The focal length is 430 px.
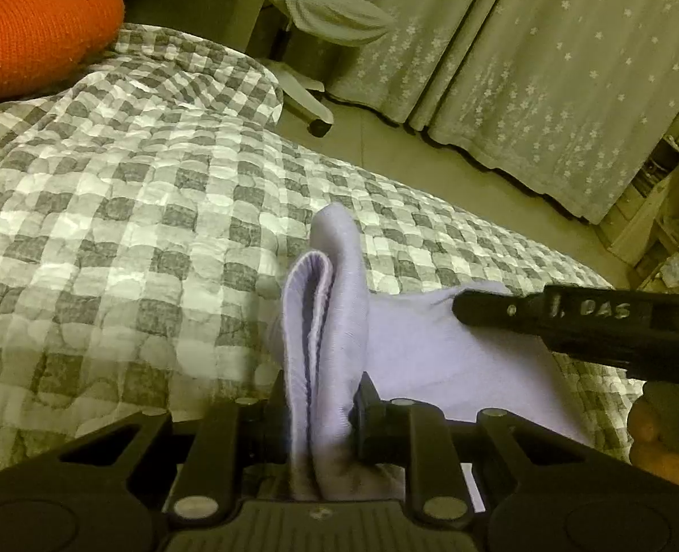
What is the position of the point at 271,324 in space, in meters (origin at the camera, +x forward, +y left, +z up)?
(0.186, 0.030, -0.022)

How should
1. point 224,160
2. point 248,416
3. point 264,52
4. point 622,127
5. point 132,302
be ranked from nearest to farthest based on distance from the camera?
1. point 248,416
2. point 132,302
3. point 224,160
4. point 264,52
5. point 622,127

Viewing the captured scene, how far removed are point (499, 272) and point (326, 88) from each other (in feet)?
5.088

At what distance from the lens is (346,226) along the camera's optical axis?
0.530ft

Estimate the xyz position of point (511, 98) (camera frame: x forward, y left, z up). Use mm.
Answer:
(1608, -742, 758)

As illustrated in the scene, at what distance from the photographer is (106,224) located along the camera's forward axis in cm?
17.7

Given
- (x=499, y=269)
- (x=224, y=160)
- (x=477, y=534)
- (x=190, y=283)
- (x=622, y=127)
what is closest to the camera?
(x=477, y=534)

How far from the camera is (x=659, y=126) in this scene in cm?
160.7

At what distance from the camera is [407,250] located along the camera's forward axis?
281 millimetres

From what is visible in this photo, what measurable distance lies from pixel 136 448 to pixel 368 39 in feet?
4.396

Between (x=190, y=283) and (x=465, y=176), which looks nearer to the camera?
(x=190, y=283)

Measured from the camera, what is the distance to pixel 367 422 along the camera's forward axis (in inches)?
4.06

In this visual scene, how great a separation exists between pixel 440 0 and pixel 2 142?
170.0 centimetres

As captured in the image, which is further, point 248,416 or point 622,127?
point 622,127

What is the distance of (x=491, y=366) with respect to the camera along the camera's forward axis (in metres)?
0.202

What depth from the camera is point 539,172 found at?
1835mm

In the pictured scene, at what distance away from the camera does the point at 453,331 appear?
0.207 m

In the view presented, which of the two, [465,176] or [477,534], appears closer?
[477,534]

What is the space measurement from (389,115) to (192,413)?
177.5cm

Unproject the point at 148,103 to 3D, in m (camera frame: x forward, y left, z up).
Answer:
(0.303, 0.155, 0.142)

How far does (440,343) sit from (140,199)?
0.165 meters

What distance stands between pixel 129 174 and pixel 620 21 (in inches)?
80.67

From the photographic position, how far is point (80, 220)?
0.173 metres
